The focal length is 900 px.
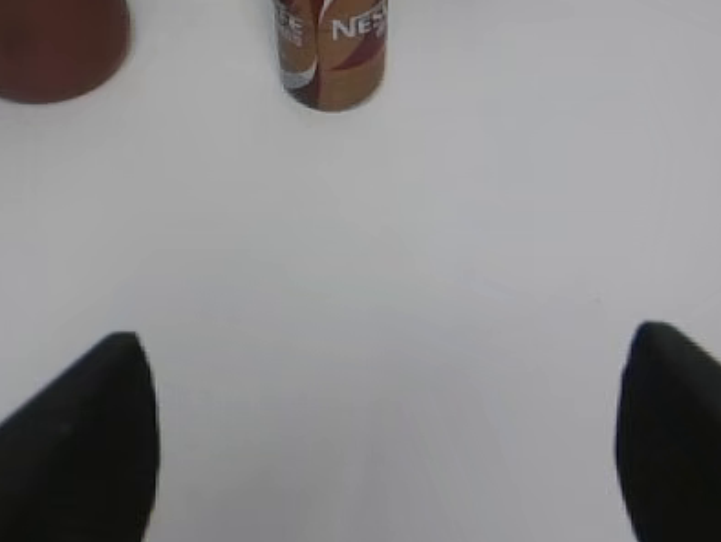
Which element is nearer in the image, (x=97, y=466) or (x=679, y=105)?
(x=97, y=466)

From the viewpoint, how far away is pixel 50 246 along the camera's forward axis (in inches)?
16.28

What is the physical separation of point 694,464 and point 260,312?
12.06 inches

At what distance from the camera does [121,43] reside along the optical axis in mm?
468

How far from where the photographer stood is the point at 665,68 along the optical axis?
0.47m

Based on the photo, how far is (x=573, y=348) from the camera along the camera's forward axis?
38.2 centimetres

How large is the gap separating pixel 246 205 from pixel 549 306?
5.84 inches

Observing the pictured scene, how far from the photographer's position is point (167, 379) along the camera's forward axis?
377 mm

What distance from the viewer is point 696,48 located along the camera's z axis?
1.585 feet

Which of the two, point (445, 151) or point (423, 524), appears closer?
point (423, 524)

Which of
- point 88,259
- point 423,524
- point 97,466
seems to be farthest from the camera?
point 88,259

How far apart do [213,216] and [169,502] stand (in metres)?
0.13

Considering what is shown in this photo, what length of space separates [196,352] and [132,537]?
0.897 feet

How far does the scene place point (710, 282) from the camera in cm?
40.0

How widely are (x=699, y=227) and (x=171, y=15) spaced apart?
0.30 metres

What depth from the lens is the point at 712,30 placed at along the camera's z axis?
491 mm

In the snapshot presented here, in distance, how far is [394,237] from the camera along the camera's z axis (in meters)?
0.41

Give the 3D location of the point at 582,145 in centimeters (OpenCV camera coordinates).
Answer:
(11.2, -6.3, 44.4)

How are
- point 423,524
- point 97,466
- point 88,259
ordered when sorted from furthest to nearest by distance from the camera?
1. point 88,259
2. point 423,524
3. point 97,466

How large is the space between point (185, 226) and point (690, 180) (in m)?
0.24

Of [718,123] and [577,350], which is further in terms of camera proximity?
[718,123]

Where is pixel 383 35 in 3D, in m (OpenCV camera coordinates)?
(0.011, -0.116, 0.438)

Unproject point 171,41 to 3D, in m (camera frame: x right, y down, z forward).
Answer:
(-0.103, -0.125, 0.489)
